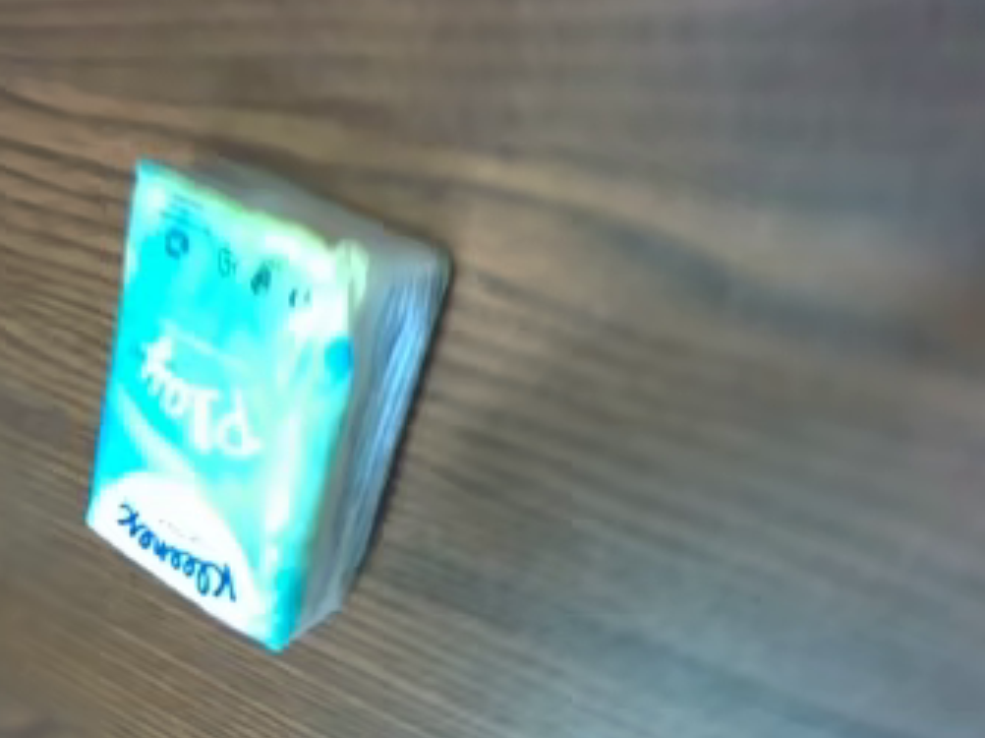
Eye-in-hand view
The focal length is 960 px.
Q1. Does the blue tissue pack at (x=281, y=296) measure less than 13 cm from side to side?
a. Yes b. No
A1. a.

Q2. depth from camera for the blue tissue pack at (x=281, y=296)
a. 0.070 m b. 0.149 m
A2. b.

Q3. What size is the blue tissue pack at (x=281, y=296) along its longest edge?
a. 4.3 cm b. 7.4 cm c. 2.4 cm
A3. b.

